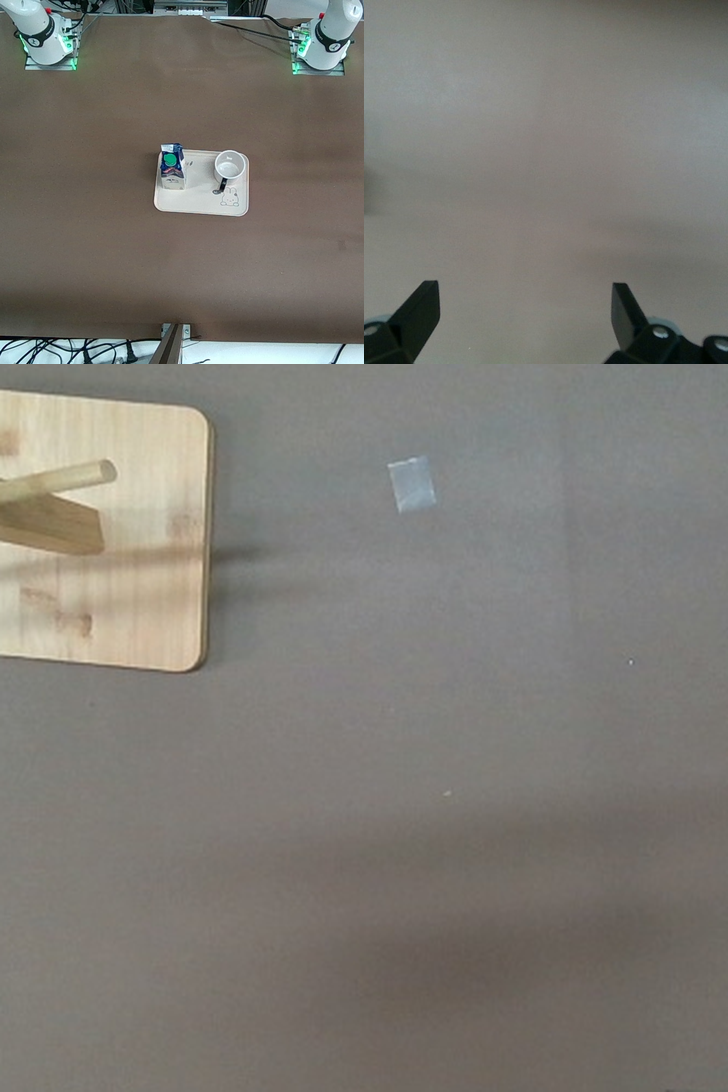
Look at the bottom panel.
**In this picture, how far from the camera is the surface at (93, 946) (millimeters)?**
596 millimeters

**Need depth of the rack at (83, 526) from the camera. Give it in millimeters.**
541 millimeters

**Depth estimate for the surface at (221, 506), please. Give it in millimeters.**
553 millimeters

**Where along the depth axis is the surface at (326, 496), counting from the camera (millimeters)?**
542 millimeters

**Distance, the rack at (83, 526) to the surface at (721, 485) (millimeters)?**
387 millimeters

**How far back from the lens is the surface at (118, 614) (millimeters)?**
563 millimeters

**From where this photo was taken, how far away is the surface at (393, 591) (millimeters)?**
541 millimeters

